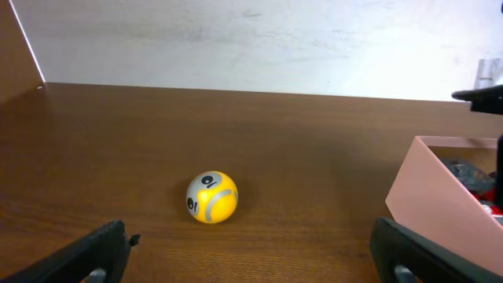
Seen from the wrist camera, the box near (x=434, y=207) is offset from the fingertips by 16.7 centimeters to the right.
Distance from the fingertips to the yellow ball: 18.5 centimeters.
